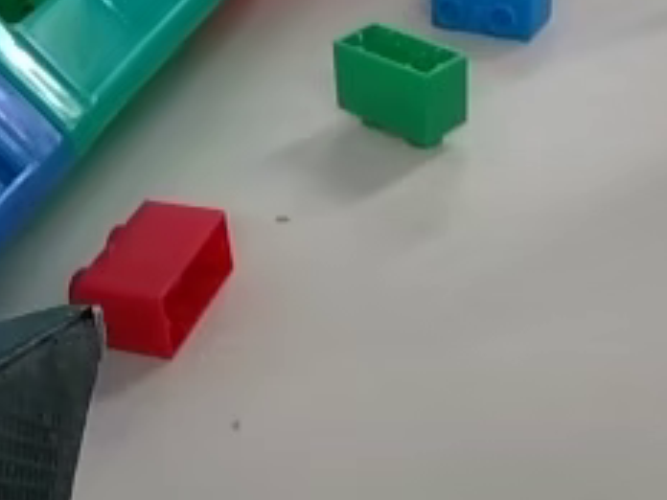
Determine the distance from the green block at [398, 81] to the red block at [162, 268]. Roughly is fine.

9 centimetres

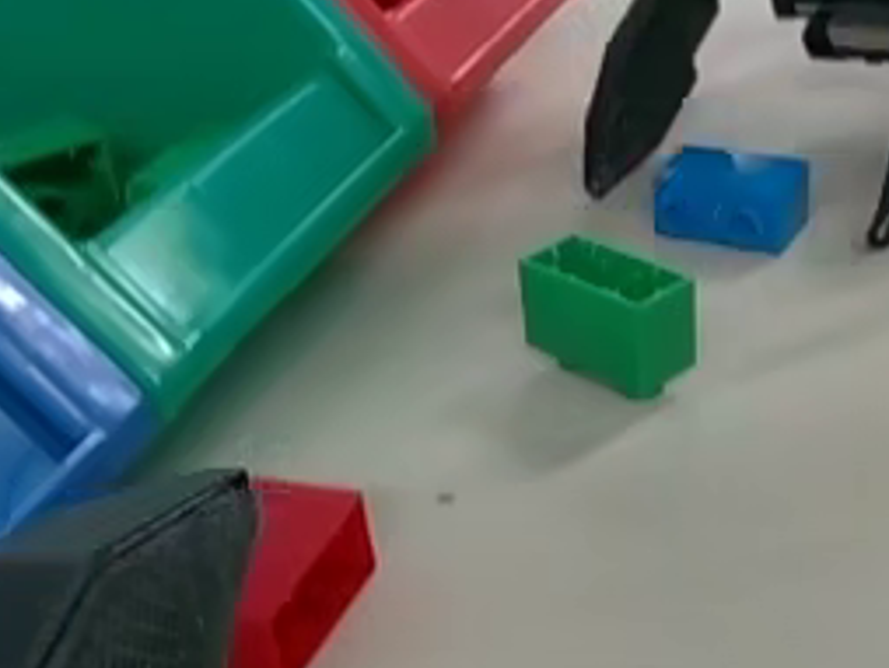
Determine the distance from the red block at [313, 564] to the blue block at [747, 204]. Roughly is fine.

14 centimetres

